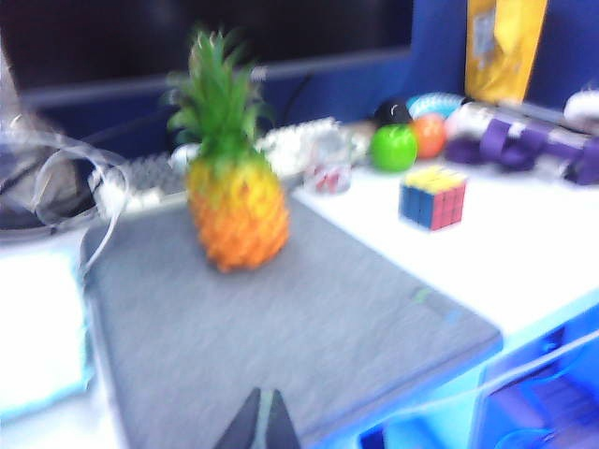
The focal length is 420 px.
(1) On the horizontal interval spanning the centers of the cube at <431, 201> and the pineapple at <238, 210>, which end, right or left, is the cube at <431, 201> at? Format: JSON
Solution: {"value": "right"}
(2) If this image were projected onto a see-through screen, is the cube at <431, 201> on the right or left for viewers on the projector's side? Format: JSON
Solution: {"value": "right"}
